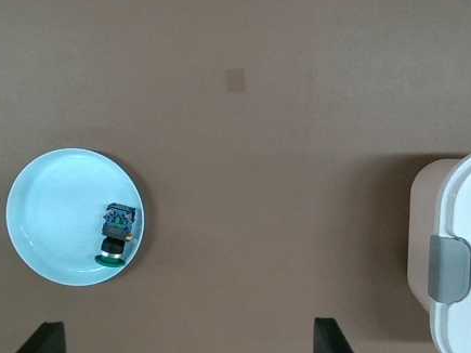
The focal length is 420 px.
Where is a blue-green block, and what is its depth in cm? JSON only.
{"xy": [116, 232], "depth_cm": 53.8}
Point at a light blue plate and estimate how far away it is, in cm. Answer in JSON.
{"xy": [48, 240], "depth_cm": 57.3}
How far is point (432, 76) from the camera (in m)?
0.532
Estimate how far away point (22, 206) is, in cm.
56.5
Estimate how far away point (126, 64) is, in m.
0.543
